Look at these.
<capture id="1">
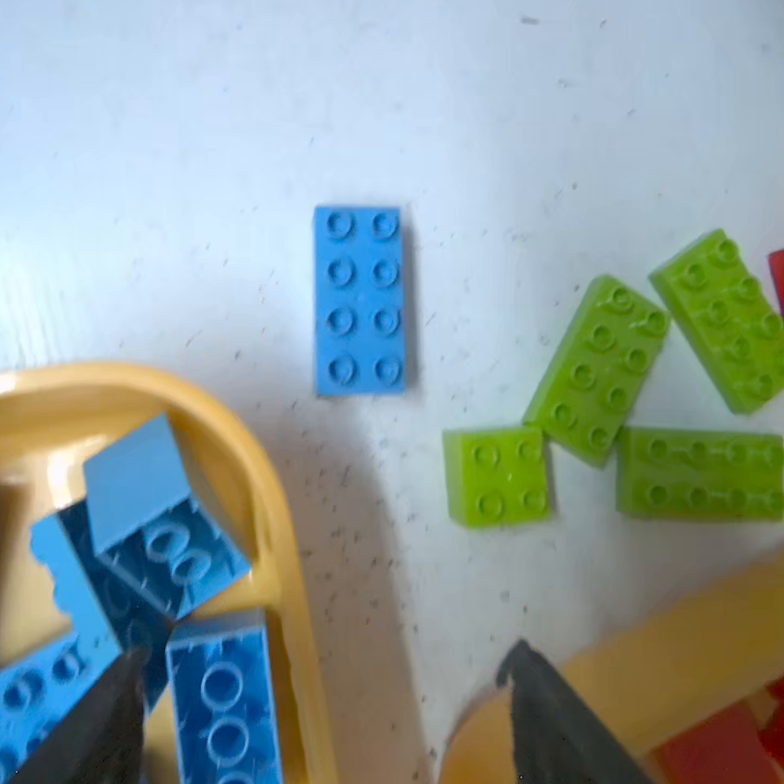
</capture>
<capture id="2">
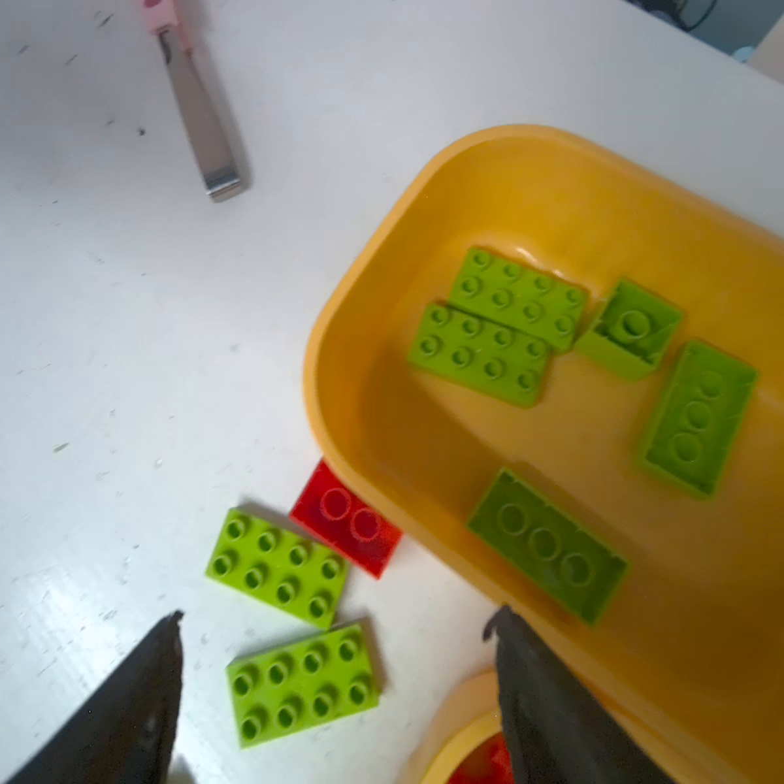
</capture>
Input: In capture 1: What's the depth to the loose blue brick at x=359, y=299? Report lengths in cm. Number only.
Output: 19
